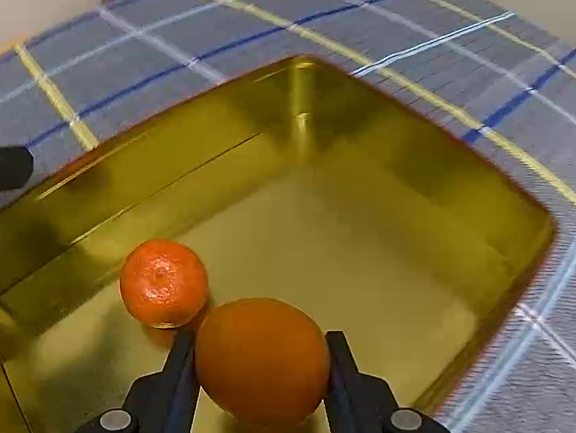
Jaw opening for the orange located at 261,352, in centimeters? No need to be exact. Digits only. 3
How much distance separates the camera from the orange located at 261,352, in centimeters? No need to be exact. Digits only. 10
